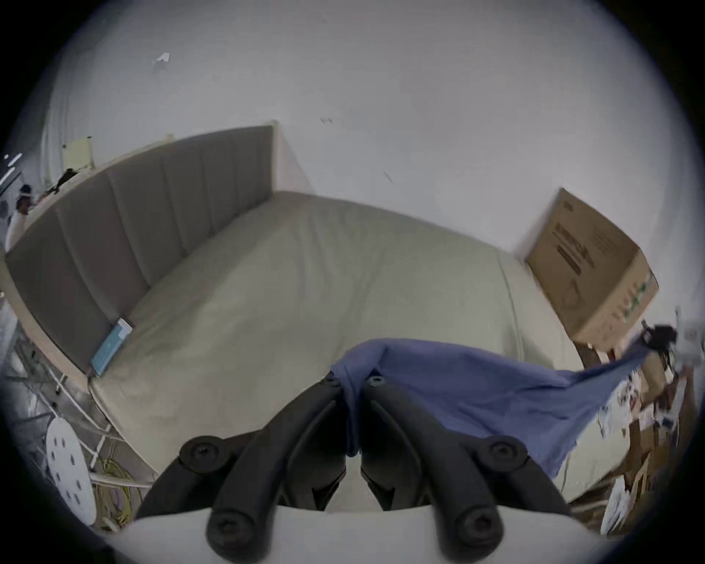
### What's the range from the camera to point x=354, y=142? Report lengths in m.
0.833

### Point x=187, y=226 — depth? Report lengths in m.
0.507

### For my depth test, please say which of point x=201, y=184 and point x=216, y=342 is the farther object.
point x=201, y=184

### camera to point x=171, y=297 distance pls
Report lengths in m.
0.403

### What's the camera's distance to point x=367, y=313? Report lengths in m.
0.487

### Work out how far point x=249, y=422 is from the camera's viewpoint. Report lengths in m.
0.264

